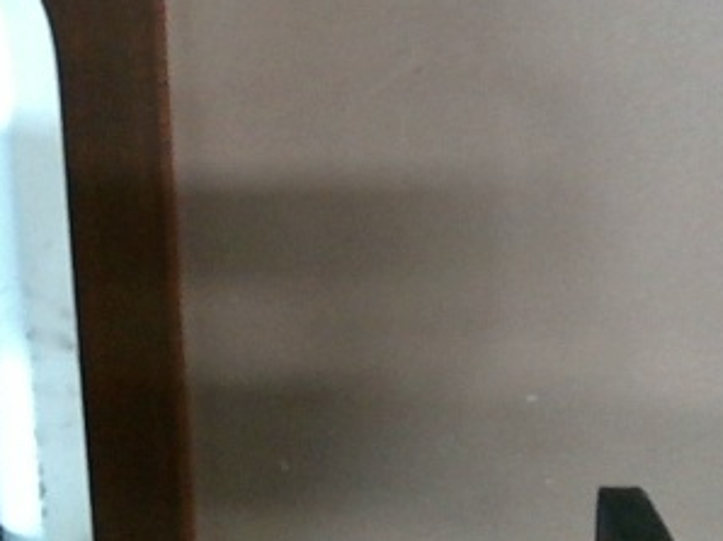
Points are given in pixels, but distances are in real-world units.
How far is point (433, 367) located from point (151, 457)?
0.086 meters

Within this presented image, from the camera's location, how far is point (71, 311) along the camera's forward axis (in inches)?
5.44

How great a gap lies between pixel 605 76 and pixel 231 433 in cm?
15.7

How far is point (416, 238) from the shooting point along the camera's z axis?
272mm

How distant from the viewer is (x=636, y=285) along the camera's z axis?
25.7cm

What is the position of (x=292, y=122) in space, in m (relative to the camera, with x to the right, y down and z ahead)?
(-0.020, -0.044, 0.275)

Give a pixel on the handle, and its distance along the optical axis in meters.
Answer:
[27, 323], 0.131 meters

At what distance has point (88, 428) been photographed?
0.794 ft

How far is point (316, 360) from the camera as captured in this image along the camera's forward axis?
28.8cm

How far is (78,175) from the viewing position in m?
0.234

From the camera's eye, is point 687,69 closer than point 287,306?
Yes

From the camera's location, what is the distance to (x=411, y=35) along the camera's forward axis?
260mm

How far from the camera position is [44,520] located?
0.137m

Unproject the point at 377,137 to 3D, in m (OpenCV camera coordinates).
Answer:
(0.005, -0.039, 0.269)

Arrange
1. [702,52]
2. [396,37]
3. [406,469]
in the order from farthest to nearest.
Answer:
[406,469] → [396,37] → [702,52]

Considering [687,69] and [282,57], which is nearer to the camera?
[687,69]

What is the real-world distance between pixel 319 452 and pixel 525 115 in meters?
0.120

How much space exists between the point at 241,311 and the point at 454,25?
108 mm
